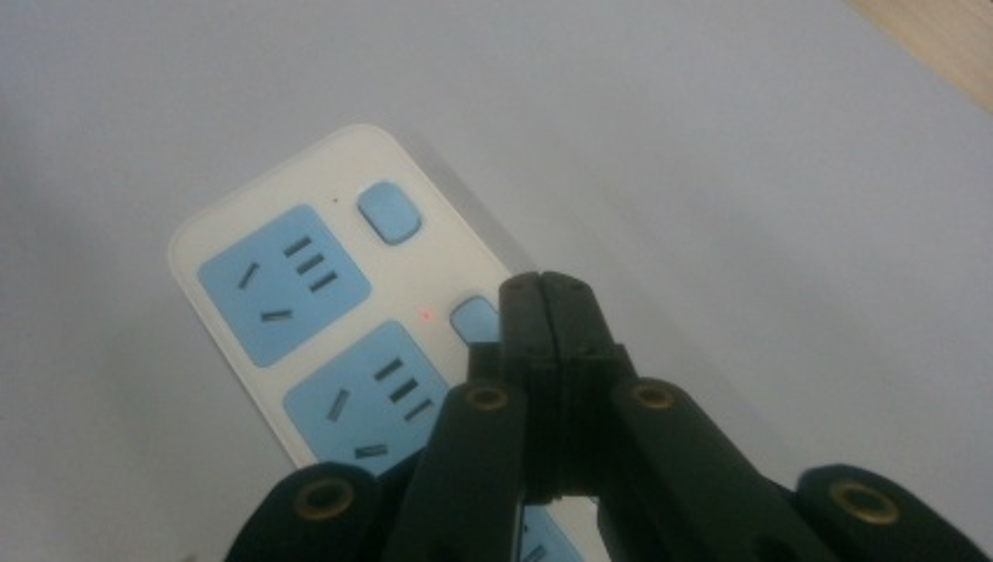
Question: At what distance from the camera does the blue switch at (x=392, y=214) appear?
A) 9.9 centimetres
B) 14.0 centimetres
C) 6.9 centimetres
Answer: B

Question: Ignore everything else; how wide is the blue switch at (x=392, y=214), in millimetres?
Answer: 13 millimetres

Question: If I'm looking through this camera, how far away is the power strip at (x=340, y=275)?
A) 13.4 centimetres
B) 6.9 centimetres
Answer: A

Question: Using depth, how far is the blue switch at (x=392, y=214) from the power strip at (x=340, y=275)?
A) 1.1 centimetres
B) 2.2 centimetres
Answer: B

